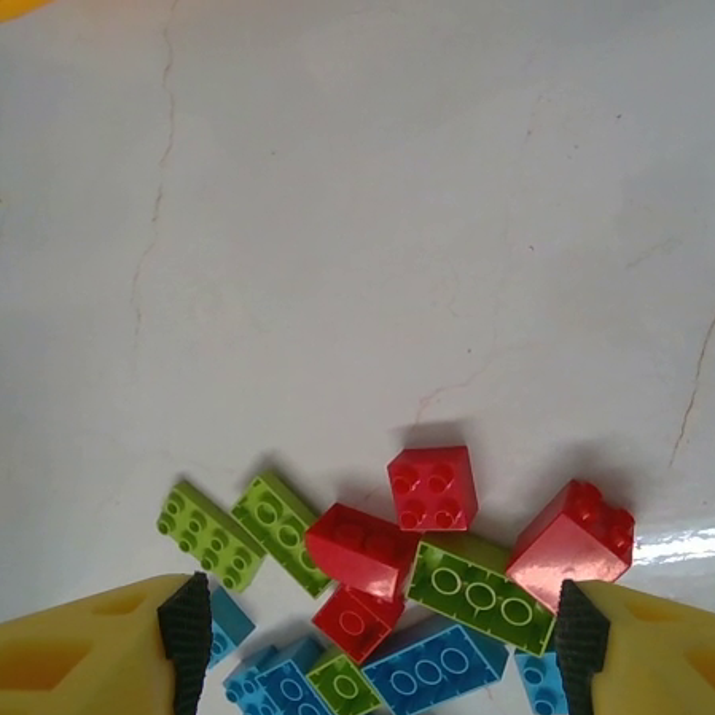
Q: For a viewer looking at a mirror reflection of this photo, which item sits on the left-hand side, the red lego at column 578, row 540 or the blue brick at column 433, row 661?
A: the red lego
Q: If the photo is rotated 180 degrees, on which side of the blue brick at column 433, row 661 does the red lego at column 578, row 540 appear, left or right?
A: left
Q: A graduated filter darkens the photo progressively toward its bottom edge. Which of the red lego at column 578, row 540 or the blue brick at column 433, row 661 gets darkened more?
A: the blue brick
